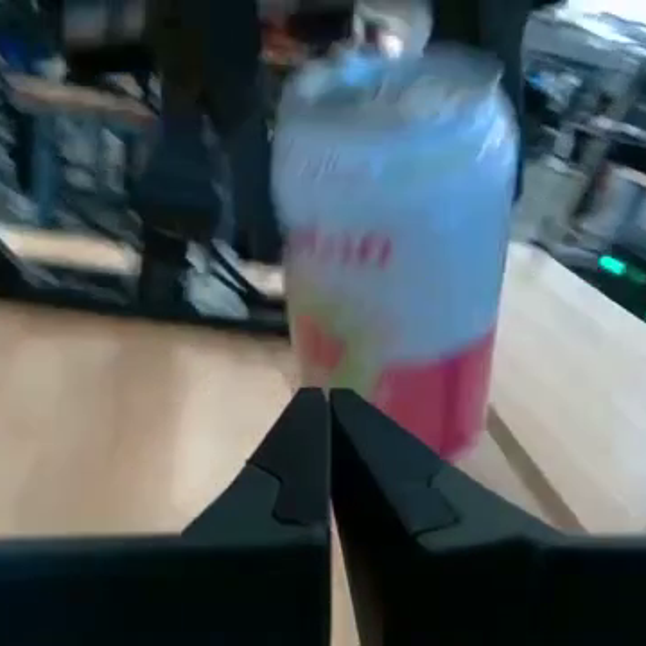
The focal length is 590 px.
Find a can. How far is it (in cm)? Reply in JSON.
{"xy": [397, 137], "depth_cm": 13.6}
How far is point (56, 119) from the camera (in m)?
1.750
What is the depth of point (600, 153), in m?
3.234
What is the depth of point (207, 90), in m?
0.178
